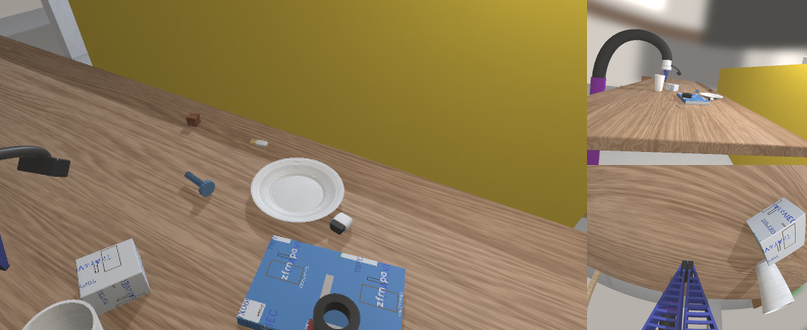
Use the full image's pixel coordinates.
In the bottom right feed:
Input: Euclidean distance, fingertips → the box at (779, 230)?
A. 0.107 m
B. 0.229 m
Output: A
